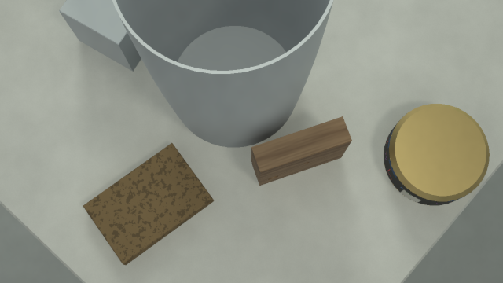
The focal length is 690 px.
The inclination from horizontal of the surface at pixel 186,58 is 0°.
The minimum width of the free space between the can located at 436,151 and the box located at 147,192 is 15cm.
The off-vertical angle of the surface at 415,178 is 90°.
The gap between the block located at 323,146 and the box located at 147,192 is 4cm.
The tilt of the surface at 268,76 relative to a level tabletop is 90°.
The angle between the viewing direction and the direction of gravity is 13°.
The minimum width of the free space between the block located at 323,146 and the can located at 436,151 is 4cm.
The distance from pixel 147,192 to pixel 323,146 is 16cm.
